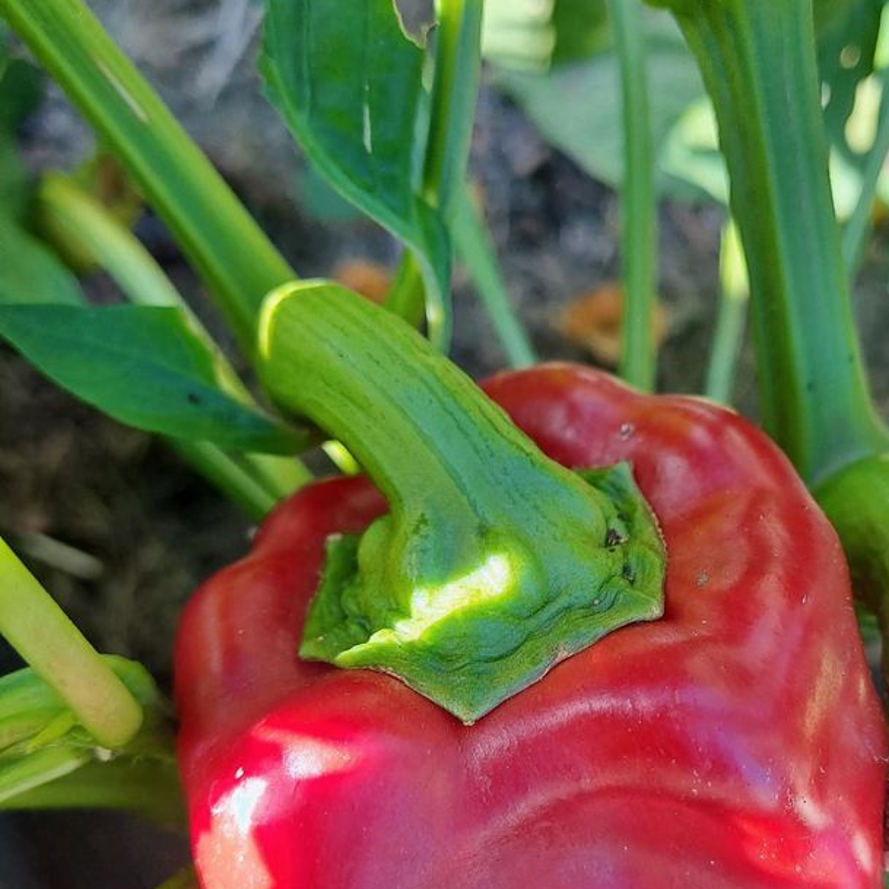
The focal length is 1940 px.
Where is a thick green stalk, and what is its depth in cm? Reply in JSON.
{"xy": [453, 516], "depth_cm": 21.6}
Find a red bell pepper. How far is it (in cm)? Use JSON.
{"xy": [562, 826], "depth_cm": 20.4}
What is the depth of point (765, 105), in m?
0.236
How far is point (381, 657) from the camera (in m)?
0.213
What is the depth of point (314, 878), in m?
0.205
